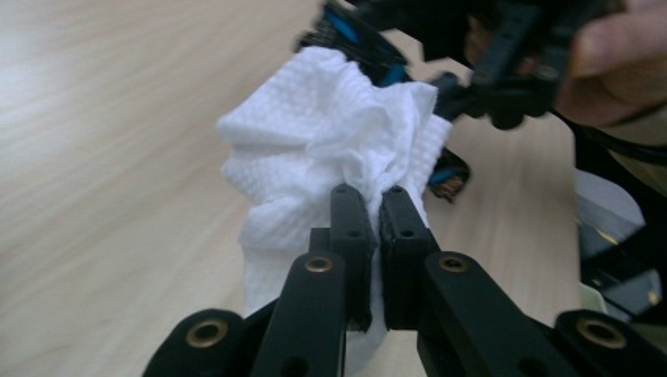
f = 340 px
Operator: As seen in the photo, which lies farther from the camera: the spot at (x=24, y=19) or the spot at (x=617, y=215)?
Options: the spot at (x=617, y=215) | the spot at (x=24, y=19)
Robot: the spot at (x=617, y=215)
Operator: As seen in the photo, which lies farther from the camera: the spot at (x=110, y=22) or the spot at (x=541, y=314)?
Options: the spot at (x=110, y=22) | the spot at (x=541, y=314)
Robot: the spot at (x=110, y=22)
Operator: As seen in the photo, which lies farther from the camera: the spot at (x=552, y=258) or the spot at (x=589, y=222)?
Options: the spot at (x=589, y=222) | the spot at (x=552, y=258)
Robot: the spot at (x=589, y=222)
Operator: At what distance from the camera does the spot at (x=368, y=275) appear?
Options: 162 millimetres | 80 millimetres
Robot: 80 millimetres
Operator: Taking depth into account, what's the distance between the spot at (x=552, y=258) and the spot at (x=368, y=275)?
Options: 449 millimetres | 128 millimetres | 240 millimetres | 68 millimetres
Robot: 240 millimetres
